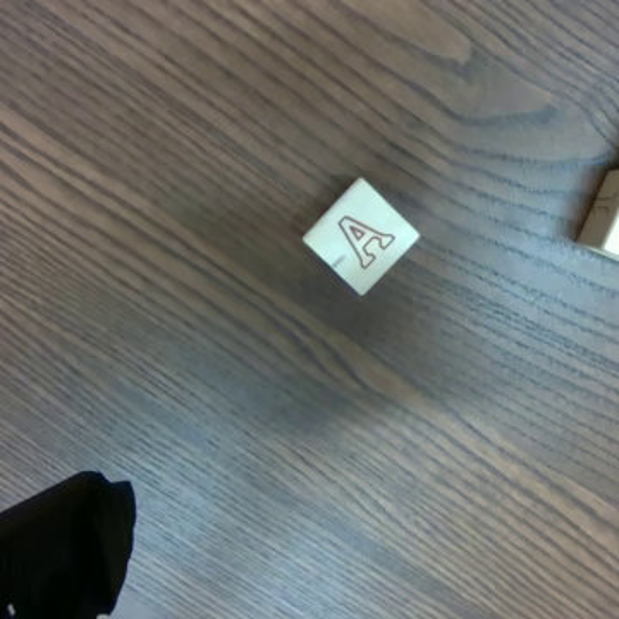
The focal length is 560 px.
Across, is the cream cube at (360, 238) bigger than 50 millimetres? Reply YES or NO.
NO
What's the camera's distance to the cream cube at (360, 238) (mm)? Use a full sentence.
The distance between the lens and the cream cube at (360, 238) is 193 millimetres.
